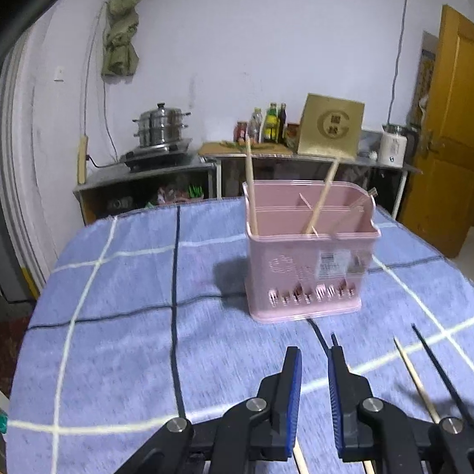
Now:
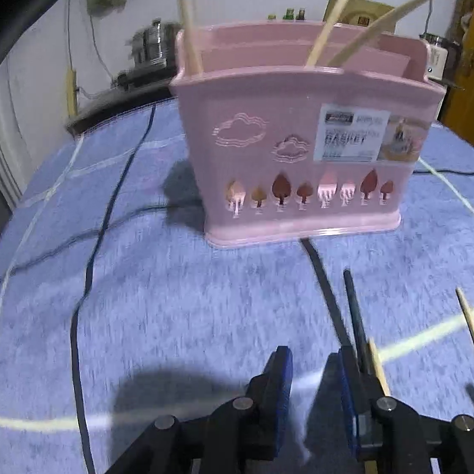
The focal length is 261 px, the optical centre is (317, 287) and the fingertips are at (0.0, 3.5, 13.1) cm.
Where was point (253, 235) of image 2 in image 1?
[281, 316]
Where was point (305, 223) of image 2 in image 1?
[309, 309]
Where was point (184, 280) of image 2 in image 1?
[247, 338]
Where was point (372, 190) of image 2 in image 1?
[344, 289]
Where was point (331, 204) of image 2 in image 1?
[322, 298]
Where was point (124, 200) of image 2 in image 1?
[184, 287]
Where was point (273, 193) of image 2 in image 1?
[294, 294]
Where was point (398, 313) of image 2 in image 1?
[361, 352]
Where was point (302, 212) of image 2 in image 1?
[308, 303]
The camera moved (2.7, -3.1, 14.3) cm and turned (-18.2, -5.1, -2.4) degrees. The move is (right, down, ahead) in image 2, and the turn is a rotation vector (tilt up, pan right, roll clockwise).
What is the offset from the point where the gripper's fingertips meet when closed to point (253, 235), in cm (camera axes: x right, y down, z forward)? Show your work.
In image 1: (281, 316)
Lens distortion: small
With the camera's turn undone = (281, 316) rotated by (18.2, 5.1, 2.4) degrees = (305, 231)
Shift in x = 305 - 253 = 52 px
Pixels from centre = 305 - 317 = -12 px
Depth = (focal length × move right - pixels from centre × move ahead) / shift = (261 × 2.7 - (-12) × 14.3) / 52 = (704.7 - (-171.6)) / 52 = 876.3 / 52 = 16.9 cm
Right of the camera ≈ -4.3 cm
Down from the camera ≈ -3.5 cm
From the fingertips = (right, down, depth) - fingertips = (-4.3, -3.5, 16.9) - (0.0, 3.5, 13.1) = (-4.3, -7.0, 3.8) cm
If I closed now, would that point be between the fingertips? no
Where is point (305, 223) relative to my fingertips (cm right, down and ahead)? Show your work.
In image 1: (309, 309)
Lens distortion: too large to triangulate
Depth by eye ≈ 16.8 cm
Right of the camera = (x - centre x) × depth / focal length = (305 - 317) × 16.8 / 261 = -0.8 cm
Down from the camera = (y - centre y) × depth / focal length = (223 - 287) × 16.8 / 261 = -4.1 cm
From the fingertips = (right, down, depth) - fingertips = (-0.8, -4.1, 16.8) - (0.0, 3.5, 13.1) = (-0.8, -7.6, 3.7) cm
If I closed now, would that point be between the fingertips? no
